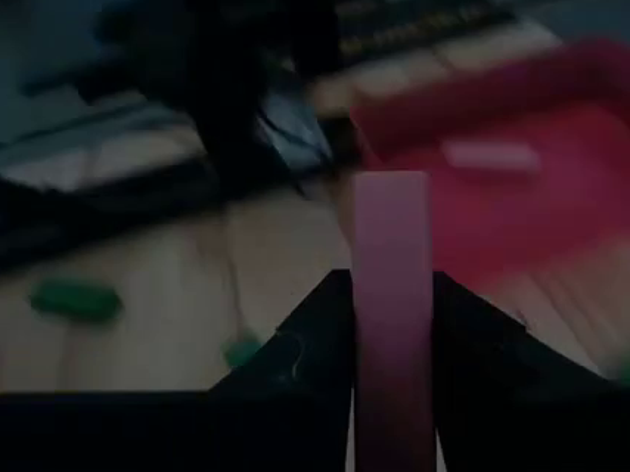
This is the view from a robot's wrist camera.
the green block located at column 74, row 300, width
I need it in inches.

Approximately 1.2 inches.

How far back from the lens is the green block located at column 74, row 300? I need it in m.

I'd say 0.369 metres.

